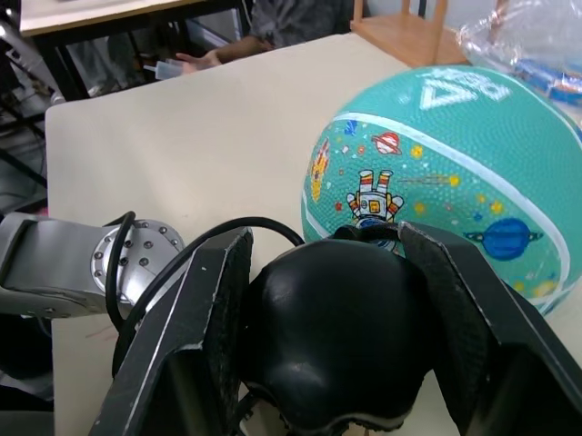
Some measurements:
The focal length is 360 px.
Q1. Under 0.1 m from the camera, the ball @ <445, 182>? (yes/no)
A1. no

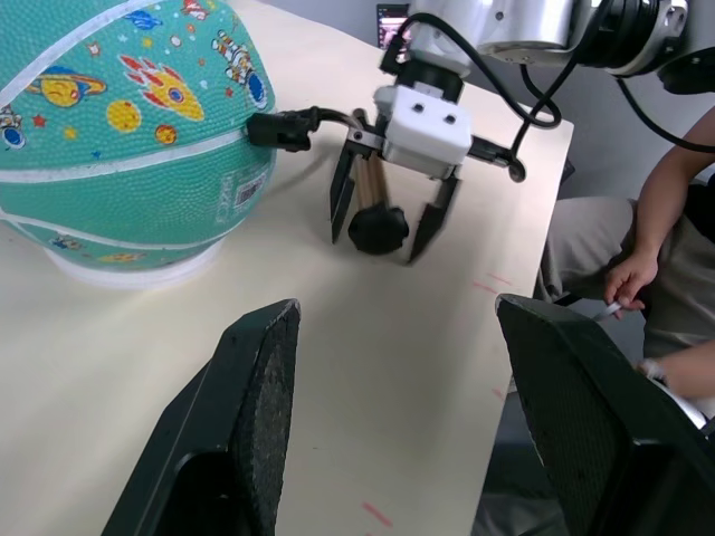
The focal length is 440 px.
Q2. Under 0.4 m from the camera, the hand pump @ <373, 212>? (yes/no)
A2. yes

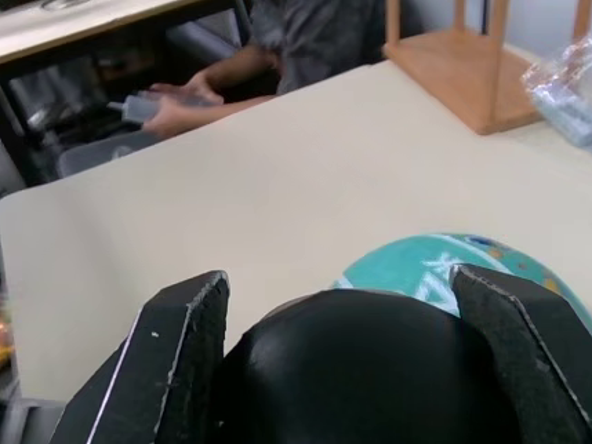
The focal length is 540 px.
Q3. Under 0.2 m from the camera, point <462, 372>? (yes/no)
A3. yes

